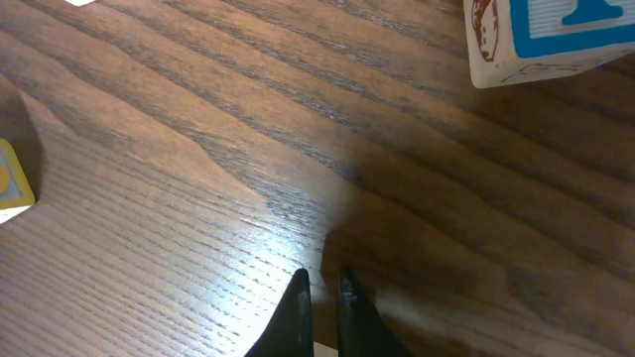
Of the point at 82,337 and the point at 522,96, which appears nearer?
the point at 522,96

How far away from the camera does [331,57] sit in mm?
104

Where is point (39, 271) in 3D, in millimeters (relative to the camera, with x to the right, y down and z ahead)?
(-112, 39, 130)

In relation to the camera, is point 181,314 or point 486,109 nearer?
point 486,109

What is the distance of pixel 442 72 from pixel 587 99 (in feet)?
0.135

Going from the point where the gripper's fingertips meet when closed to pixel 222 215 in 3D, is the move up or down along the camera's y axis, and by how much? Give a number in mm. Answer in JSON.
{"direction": "up", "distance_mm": 21}

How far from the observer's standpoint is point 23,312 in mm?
133

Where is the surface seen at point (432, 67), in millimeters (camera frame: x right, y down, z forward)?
(36, -34, 99)

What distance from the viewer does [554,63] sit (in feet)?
0.239

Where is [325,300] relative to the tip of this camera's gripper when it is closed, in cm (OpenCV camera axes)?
(0.4, 0.7, 1.4)

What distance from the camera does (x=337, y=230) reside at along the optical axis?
4.20 inches

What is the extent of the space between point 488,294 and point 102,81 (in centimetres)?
15.3

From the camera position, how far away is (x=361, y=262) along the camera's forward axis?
0.106 meters

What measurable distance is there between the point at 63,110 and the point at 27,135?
0.020m

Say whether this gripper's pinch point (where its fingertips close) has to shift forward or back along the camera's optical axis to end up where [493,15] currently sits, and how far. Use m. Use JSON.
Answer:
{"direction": "back", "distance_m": 0.020}

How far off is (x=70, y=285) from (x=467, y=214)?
15.1cm

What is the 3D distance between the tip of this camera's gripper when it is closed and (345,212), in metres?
0.028

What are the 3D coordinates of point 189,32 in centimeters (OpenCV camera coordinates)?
(-4.4, -5.1, 11.3)

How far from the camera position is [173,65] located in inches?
4.51

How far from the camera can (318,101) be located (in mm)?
106

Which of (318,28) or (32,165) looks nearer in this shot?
(318,28)

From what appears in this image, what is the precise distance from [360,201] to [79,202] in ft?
0.356

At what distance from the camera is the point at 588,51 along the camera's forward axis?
0.065 meters

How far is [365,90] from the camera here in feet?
0.337
